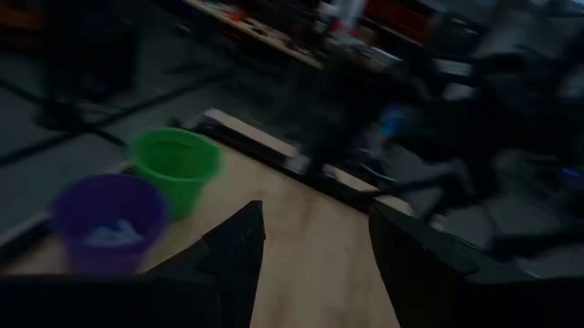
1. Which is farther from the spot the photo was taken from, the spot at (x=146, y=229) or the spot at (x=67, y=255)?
The spot at (x=146, y=229).
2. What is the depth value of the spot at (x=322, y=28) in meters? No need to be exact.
Its depth is about 2.6 m.
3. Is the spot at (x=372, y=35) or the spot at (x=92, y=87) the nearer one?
Going with the spot at (x=92, y=87).
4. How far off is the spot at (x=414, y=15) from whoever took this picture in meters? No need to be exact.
3.7 m or so.
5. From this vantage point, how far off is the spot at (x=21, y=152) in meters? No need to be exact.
Approximately 1.6 m.
